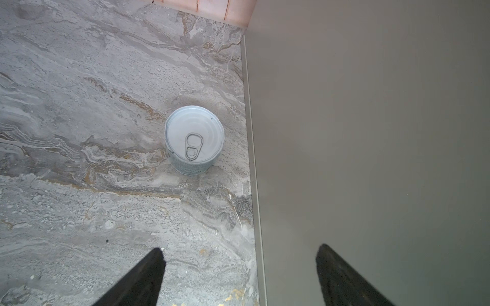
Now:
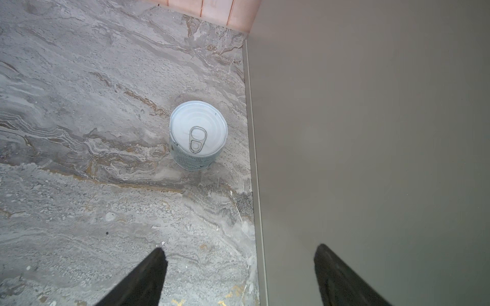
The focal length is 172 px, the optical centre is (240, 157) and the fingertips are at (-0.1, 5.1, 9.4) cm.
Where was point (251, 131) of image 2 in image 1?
[250, 133]
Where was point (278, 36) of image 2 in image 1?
[276, 34]
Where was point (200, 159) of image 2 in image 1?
[196, 166]
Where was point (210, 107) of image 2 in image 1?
[206, 112]
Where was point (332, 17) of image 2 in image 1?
[331, 17]
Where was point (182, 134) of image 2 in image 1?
[178, 141]
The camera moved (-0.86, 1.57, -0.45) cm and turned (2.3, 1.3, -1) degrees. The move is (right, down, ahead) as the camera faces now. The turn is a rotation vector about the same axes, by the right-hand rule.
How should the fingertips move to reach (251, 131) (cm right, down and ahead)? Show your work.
In image 1: (250, 133)
Lens distortion: small
Without the rotation = (250, 133) rotated by (-2.3, -1.3, 1) degrees = (246, 140)
Disparity in y = 140 - 131 = 9 px, too small to triangulate
Depth by eye ~ 31.0 cm
Right of the camera ~ 2.1 cm
Down from the camera ~ -4.4 cm
Offset = (right, down, depth) - fingertips = (2.1, -4.4, 31.0) - (-0.1, 5.1, 9.4) = (2.2, -9.5, 21.6) cm
Is that point where the fingertips would close? no
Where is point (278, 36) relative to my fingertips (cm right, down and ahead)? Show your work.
In image 1: (276, 34)
Lens distortion: small
Without the rotation = (276, 34) rotated by (-2.3, -1.3, 1) degrees = (273, 45)
Disparity in y = 45 - 36 = 9 px, too small to triangulate
Depth by eye ~ 24.6 cm
Right of the camera ~ 5.5 cm
Down from the camera ~ -16.2 cm
Offset = (right, down, depth) - fingertips = (5.5, -16.2, 24.6) - (-0.1, 5.1, 9.4) = (5.6, -21.3, 15.2) cm
Is that point where the fingertips would close? no
